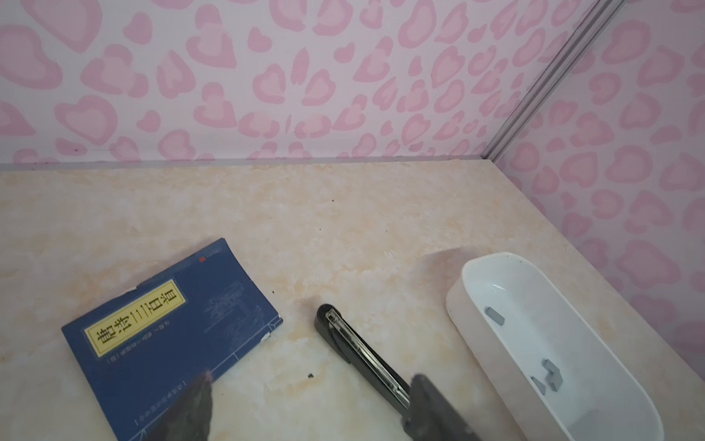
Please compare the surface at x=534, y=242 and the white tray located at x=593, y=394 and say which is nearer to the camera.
white tray located at x=593, y=394
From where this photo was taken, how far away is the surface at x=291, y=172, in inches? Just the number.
21.9
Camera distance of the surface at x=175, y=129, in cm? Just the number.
45.8
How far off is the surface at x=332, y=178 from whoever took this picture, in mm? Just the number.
588
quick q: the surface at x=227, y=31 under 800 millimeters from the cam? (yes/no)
Yes.
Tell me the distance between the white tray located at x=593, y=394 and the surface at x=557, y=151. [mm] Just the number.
517
